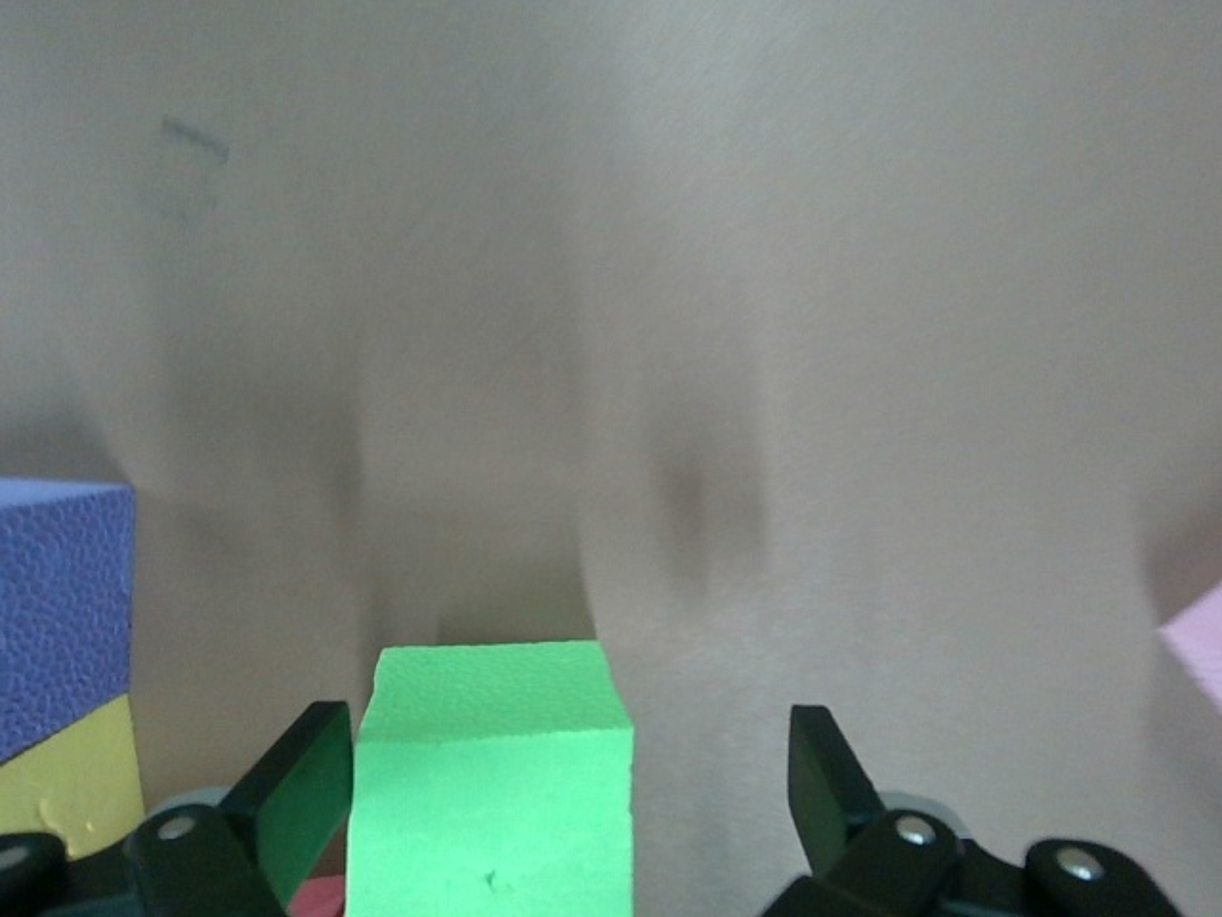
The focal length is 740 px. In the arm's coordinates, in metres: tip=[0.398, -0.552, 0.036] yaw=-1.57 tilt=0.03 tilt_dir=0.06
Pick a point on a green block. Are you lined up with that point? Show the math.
Green block: pixel (493, 774)
Going straight down, the gripper lands at: (570, 746)
Gap right in the image: about -0.015 m
Gap up in the image: about 0.001 m
Image right, in the arm's axes = (cos(yaw), sin(yaw)) = (cos(-1.57), sin(-1.57)) = (0.001, -1.000)
Image up, in the arm's axes = (-sin(yaw), cos(yaw)) = (1.000, 0.001)
Move = gap right * image right + gap up * image up = -0.015 * (0.001, -1.000) + 0.001 * (1.000, 0.001) = (0.001, 0.015) m
New position = tip + move = (0.398, -0.552) + (0.001, 0.015) = (0.399, -0.537) m
Distance to move = sqrt(0.001^2 + 0.015^2) = 0.015 m
Lined up (within 0.02 m)? 0.015 < 0.02, so yes
